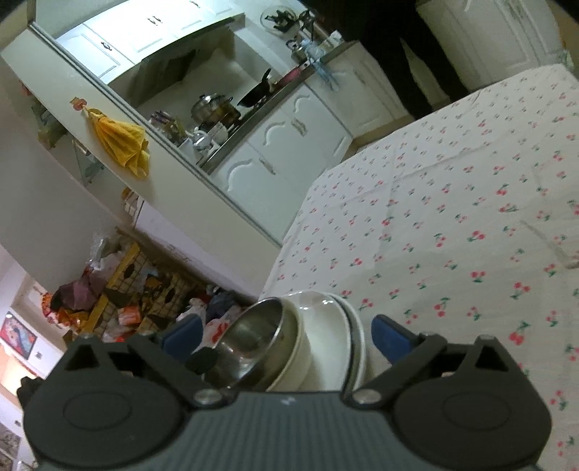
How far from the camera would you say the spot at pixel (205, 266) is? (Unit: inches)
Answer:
Estimated at 42.5 in.
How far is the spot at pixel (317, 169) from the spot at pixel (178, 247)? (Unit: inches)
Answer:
approx 36.2 in
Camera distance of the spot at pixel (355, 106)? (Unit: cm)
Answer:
The camera is 153.7 cm from the spot at pixel (355, 106).
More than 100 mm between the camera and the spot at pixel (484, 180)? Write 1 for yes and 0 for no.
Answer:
1
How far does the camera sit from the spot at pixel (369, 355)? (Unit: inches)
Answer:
Estimated at 7.8 in.
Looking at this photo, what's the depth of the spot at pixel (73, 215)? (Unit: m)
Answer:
Maybe 1.091 m.
